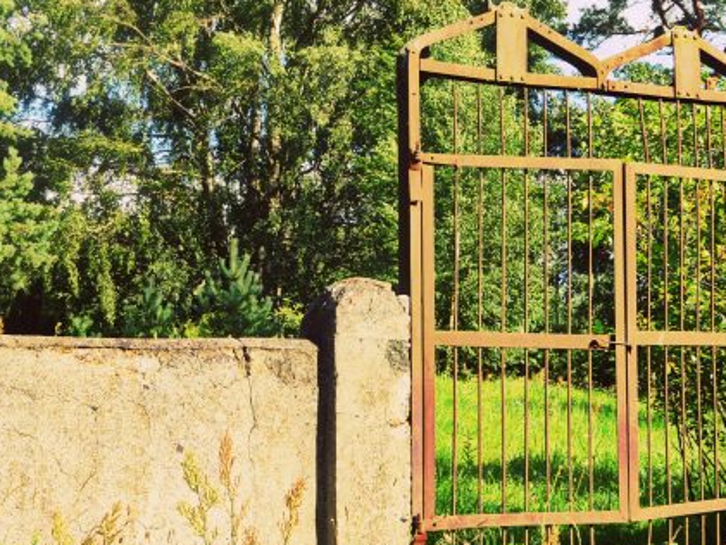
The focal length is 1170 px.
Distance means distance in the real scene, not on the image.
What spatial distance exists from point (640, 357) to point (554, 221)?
3234mm

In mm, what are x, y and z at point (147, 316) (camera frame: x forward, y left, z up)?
(15722, 2931, -600)

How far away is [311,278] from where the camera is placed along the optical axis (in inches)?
829

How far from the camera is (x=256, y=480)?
500 centimetres

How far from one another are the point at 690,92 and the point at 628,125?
215cm

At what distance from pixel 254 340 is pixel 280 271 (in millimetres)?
16060

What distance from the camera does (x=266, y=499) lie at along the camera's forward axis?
16.5 feet

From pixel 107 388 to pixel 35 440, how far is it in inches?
14.1

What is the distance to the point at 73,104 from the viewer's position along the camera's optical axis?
2221cm

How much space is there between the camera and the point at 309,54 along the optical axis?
20215 millimetres

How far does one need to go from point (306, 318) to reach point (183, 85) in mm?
18000

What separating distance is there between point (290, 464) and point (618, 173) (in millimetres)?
2219

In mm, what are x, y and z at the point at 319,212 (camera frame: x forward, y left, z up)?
(21549, 803, 1102)

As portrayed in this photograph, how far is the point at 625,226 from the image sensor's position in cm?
584

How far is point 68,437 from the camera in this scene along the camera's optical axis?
472 cm

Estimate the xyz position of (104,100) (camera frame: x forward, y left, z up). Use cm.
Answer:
(2241, 506, 335)

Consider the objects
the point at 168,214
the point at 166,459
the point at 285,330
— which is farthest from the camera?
the point at 168,214

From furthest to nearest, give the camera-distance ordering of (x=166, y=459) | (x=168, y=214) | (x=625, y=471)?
(x=168, y=214)
(x=625, y=471)
(x=166, y=459)

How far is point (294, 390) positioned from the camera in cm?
512

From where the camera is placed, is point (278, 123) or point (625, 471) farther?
point (278, 123)

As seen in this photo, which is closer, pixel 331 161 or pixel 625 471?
pixel 625 471

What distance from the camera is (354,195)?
21.5 metres

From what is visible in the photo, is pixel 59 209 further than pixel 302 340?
Yes
